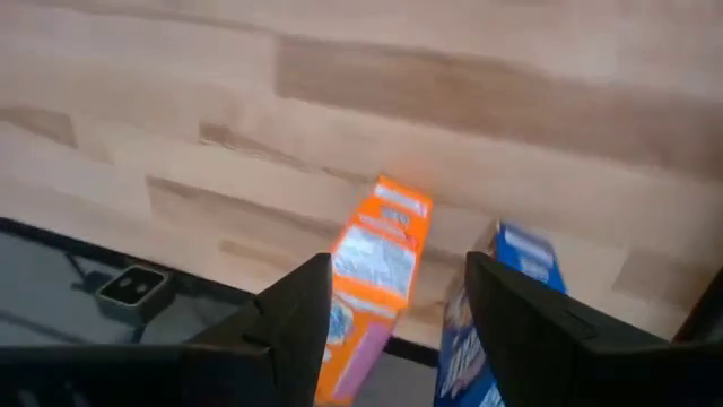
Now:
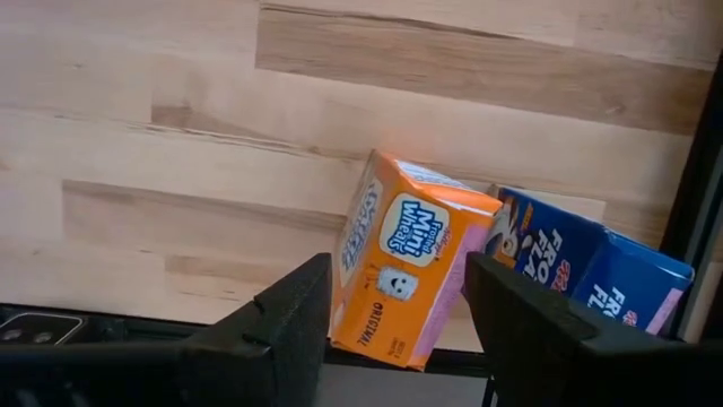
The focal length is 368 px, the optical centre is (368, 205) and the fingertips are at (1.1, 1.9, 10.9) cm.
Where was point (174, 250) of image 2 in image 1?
[225, 236]
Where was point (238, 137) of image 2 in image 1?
[265, 154]
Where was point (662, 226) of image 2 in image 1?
[698, 291]
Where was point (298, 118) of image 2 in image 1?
[313, 142]
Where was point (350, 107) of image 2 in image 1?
[360, 135]
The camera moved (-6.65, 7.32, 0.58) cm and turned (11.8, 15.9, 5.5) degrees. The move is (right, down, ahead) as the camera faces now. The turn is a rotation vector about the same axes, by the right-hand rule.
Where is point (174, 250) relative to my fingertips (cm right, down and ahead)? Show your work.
Match in image 1: (225, 236)
Lens distortion: small
With the camera's turn undone = (225, 236) rotated by (-11.8, -15.9, -5.5) degrees = (87, 350)
Disparity in y = 350 - 250 = 100 px
Pixels from centre = 350 - 205 = 145 px
Depth = (focal length · move down - pixels from centre · move ahead) / disparity = (368 · 7.32 - 145 · 0.58) / 100 = (2693.76 - 84.1) / 100 = 2609.66 / 100 = 26.1 cm
Right of the camera = (x - centre x) · depth / focal length = (174 - 368) · 26.1 / 368 = -13.8 cm
Down from the camera = (y - centre y) · depth / focal length = (250 - 205) · 26.1 / 368 = 3.2 cm
From the fingertips = (right, down, depth) - fingertips = (-13.8, 3.2, 26.1) - (1.1, 1.9, 10.9) = (-14.9, 1.3, 15.2) cm
Would closing now pinch that exact spot? no
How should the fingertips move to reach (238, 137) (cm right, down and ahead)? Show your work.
Match in image 1: (265, 154)
Lens distortion: small
With the camera's turn undone = (265, 154) rotated by (-11.8, -15.9, -5.5) degrees = (142, 246)
Disparity in y = 246 - 137 = 109 px
Pixels from centre = 246 - 205 = 41 px
Depth = (focal length · move down - pixels from centre · move ahead) / disparity = (368 · 7.32 - 41 · 0.58) / 109 = (2693.76 - 23.78) / 109 = 2669.98 / 109 = 24.5 cm
Right of the camera = (x - centre x) · depth / focal length = (238 - 368) · 24.5 / 368 = -8.7 cm
Down from the camera = (y - centre y) · depth / focal length = (137 - 205) · 24.5 / 368 = -4.5 cm
From the fingertips = (right, down, depth) - fingertips = (-8.7, -4.5, 24.5) - (1.1, 1.9, 10.9) = (-9.8, -6.4, 13.6) cm
Would closing now pinch that exact spot? no
